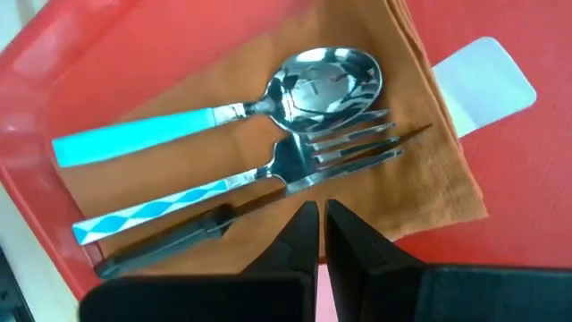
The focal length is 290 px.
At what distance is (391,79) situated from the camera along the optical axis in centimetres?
12.9

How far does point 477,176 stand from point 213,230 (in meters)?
0.139

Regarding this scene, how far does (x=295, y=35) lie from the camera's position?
0.142m

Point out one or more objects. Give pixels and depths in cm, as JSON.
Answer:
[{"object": "turquoise-handled spoon", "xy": [326, 80], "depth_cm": 13.5}, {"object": "brown napkin", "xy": [429, 170], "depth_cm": 12.9}, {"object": "patterned fork", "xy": [295, 165], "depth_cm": 15.1}, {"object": "black knife", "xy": [179, 237], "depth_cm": 17.2}]

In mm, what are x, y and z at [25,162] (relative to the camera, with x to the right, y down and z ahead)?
(-179, 0, 194)

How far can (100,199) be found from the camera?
194mm

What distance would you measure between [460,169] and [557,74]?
59mm

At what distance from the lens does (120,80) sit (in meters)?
0.178

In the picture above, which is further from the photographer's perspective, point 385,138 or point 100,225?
point 100,225

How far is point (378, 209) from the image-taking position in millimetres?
139

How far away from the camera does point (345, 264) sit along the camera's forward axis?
0.072 meters

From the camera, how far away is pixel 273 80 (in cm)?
14.6

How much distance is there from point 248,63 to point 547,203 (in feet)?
0.524

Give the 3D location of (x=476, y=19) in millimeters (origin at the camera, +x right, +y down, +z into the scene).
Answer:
(83, -64, 129)

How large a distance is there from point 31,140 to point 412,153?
0.241 meters

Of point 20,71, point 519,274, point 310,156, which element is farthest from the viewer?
point 20,71

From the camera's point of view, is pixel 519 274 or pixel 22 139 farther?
pixel 22 139

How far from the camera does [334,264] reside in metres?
0.083
